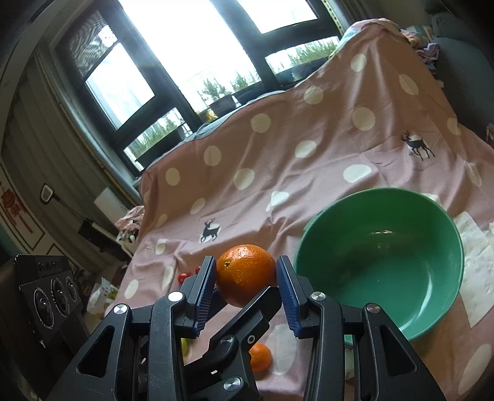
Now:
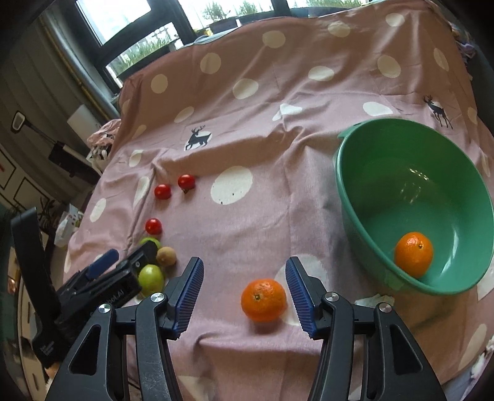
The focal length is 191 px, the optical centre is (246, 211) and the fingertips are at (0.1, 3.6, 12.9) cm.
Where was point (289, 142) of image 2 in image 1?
[275, 233]
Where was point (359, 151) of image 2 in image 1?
[326, 234]
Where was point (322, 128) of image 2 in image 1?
[305, 211]
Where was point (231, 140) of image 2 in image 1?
[232, 236]
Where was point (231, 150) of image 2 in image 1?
[233, 244]
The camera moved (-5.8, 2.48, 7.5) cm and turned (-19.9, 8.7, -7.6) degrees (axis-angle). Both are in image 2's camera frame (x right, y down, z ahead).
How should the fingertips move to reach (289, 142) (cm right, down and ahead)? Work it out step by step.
In image 1: (275, 233)
Lens distortion: small
With the camera's turn undone = (275, 233) rotated by (19.9, -8.7, 7.6) degrees = (247, 168)
Parallax in x = 247 - 289 = -42 px
Pixels from centre = 247 - 246 = 1 px
Depth = (focal length * move right - pixels from centre * move ahead) / parallax = (191 * (-5.8) - 1 * 7.5) / (-42) = (-1107.8 - 7.5) / (-42) = -1115.3 / (-42) = 26.6 cm
Right of the camera: about 6.4 cm
Down from the camera: about -10.4 cm
Offset = (right, down, depth) - fingertips = (6.4, -10.4, 26.6) - (0.1, 3.6, 12.9) = (6.3, -14.0, 13.7) cm
Is that point where the fingertips would close? no
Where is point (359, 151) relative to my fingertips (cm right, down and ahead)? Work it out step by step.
In image 1: (326, 234)
Lens distortion: too large to triangulate
Depth: about 18.1 cm
Right of the camera: about 12.9 cm
Down from the camera: about -6.8 cm
Offset = (right, down, depth) - fingertips = (12.9, -6.8, 18.1) - (0.1, 3.6, 12.9) = (12.8, -10.4, 5.2) cm
Is that point where the fingertips would close? no
